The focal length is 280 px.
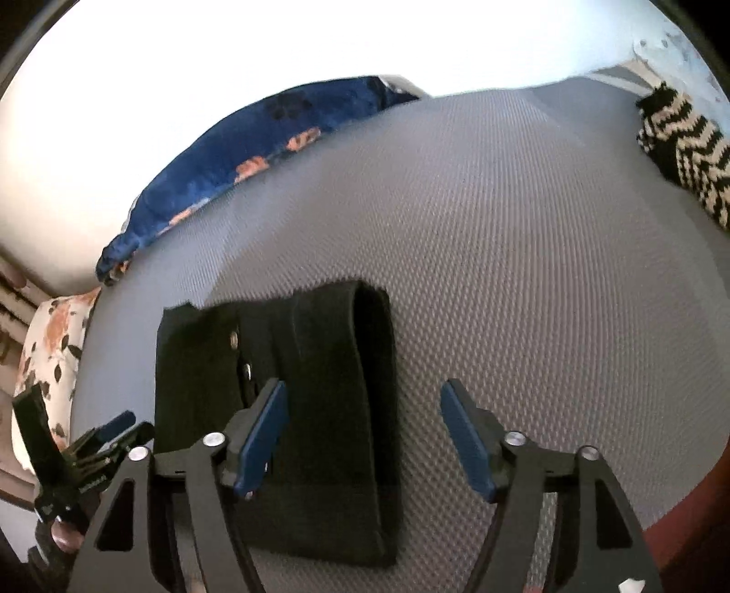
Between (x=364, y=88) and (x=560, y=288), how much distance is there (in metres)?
0.378

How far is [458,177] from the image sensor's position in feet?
0.812

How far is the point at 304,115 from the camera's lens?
33.9 centimetres

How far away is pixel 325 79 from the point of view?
0.350 metres

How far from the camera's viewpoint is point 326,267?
9.84 inches

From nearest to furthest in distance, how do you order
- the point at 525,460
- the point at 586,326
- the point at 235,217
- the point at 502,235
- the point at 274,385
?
1. the point at 525,460
2. the point at 274,385
3. the point at 586,326
4. the point at 502,235
5. the point at 235,217

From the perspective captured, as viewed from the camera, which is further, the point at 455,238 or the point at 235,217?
the point at 235,217

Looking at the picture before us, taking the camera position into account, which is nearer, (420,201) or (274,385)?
(274,385)

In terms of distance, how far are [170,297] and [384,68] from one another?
497 millimetres

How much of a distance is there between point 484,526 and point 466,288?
15.9 cm

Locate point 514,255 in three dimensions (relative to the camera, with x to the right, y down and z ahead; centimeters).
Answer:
(11.6, -4.1, 18.9)

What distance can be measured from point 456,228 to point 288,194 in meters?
0.221

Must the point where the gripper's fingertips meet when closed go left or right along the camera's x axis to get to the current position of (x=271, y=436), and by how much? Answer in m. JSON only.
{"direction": "left", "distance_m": 0.034}

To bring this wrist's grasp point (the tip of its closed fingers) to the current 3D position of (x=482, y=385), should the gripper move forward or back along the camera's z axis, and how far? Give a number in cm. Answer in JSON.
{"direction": "forward", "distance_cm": 2.7}

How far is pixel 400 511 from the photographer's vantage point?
0.135 meters

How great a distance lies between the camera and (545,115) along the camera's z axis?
26.0 centimetres

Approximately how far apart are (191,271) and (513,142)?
0.452m

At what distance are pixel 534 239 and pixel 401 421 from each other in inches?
6.71

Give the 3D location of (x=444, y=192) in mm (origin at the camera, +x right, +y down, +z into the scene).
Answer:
(77, -110, 243)

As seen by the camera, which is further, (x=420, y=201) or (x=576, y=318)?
(x=420, y=201)

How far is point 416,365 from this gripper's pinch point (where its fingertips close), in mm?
60

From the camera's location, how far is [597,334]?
0.138m

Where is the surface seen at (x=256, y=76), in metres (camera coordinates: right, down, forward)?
(-0.177, -0.386, 0.325)

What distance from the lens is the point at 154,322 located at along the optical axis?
0.341 meters

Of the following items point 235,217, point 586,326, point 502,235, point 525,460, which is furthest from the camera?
point 235,217

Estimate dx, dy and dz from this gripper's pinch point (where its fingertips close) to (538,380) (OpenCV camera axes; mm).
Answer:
(106, 7, 15)

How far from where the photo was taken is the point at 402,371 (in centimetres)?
18.0
